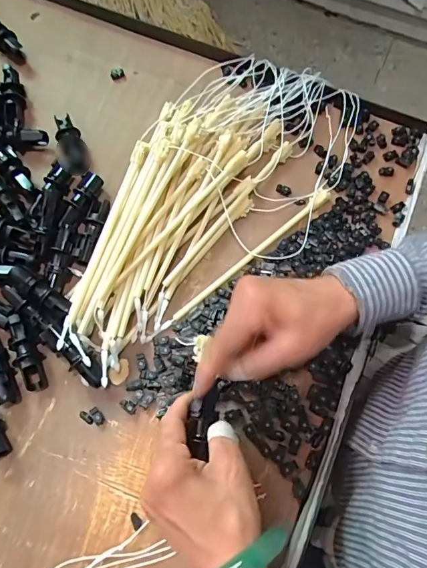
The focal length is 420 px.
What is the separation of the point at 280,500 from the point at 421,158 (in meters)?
0.368

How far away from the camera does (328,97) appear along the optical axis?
0.456m

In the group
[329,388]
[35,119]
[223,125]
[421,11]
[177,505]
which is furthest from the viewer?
[421,11]

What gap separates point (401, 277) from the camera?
0.295 m

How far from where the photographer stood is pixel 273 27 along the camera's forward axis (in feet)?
4.468

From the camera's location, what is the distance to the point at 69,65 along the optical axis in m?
0.492

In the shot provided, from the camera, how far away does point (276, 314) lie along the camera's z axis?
0.284 m

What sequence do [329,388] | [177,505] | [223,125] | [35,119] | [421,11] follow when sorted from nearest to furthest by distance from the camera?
1. [177,505]
2. [329,388]
3. [223,125]
4. [35,119]
5. [421,11]

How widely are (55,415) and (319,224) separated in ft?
0.993

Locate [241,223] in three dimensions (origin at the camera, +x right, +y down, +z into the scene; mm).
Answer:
(28, -60, 420)

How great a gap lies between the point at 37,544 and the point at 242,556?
0.185m

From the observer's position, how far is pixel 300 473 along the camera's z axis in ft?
1.126

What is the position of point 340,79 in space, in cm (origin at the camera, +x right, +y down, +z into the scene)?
(40.5, -65.3, 133.0)

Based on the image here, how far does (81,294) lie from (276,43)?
51.49 inches

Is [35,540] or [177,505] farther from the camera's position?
[35,540]

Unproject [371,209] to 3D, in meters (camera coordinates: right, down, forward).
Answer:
(0.161, -0.076, 0.424)

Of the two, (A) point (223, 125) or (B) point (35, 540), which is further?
(A) point (223, 125)

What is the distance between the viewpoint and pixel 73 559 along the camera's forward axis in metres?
0.324

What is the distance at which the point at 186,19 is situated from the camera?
1.064 meters

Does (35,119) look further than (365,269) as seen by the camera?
Yes

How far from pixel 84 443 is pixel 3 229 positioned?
0.674 feet

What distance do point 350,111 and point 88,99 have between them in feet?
0.954

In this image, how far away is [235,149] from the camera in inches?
16.63
